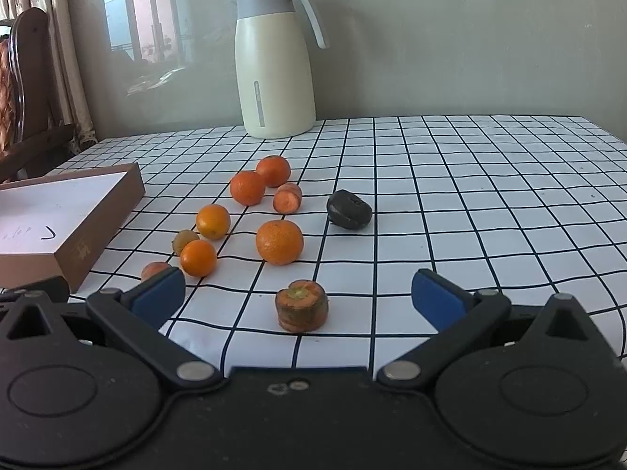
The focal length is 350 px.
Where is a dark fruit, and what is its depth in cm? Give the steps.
Position in the image: (348, 209)
Endpoints: (327, 202), (370, 219)
Apparent size = sqrt((370 - 327)^2 + (219 - 202)^2) = 46 px
Physical size: about 4.3 cm
Distance = focal length * physical size / apparent size = 350 * 4.3 / 46 = 32.7 cm
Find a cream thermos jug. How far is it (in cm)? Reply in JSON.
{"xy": [274, 62], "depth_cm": 55.6}
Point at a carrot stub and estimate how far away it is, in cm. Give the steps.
Position in the image: (301, 306)
Endpoints: (276, 309), (328, 303)
Apparent size = sqrt((328 - 276)^2 + (309 - 303)^2) = 52 px
Physical size: about 3.4 cm
Distance = focal length * physical size / apparent size = 350 * 3.4 / 52 = 22.9 cm
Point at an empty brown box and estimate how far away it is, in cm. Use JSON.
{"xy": [88, 245], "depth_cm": 30.4}
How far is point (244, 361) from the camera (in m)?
0.201
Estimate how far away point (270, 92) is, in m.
0.572
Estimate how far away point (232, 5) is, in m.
0.651
